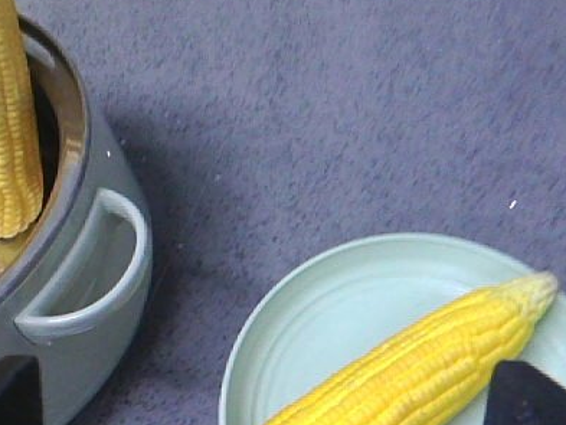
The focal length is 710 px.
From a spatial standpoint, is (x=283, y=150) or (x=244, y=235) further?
(x=283, y=150)

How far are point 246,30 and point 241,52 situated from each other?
0.02m

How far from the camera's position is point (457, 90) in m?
0.51

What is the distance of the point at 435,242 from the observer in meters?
0.41

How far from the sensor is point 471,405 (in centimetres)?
36.6

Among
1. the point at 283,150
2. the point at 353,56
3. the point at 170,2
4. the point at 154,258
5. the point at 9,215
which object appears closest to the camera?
the point at 9,215

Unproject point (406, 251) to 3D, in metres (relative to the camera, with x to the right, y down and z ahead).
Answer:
(0.070, 0.022, 0.408)

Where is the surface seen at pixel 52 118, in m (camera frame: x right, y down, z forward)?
(-0.118, -0.048, 0.369)

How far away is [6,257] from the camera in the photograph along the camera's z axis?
40.8 centimetres

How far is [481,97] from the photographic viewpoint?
1.650 ft

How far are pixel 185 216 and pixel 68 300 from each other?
161mm

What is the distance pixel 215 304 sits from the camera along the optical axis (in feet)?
1.39

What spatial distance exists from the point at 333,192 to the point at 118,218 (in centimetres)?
17.4

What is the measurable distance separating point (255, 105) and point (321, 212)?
0.350 ft

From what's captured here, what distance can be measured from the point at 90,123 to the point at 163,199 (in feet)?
0.48

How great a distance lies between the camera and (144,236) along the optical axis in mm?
305

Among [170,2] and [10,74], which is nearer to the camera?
[10,74]

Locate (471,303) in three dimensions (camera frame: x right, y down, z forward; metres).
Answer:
(0.094, 0.045, 0.358)

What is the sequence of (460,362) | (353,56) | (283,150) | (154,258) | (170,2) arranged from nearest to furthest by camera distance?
(460,362)
(154,258)
(283,150)
(353,56)
(170,2)

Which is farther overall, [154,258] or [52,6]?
[52,6]

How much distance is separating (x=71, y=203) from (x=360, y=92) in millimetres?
267

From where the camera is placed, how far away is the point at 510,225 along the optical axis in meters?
0.44

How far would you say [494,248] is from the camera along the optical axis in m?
0.43
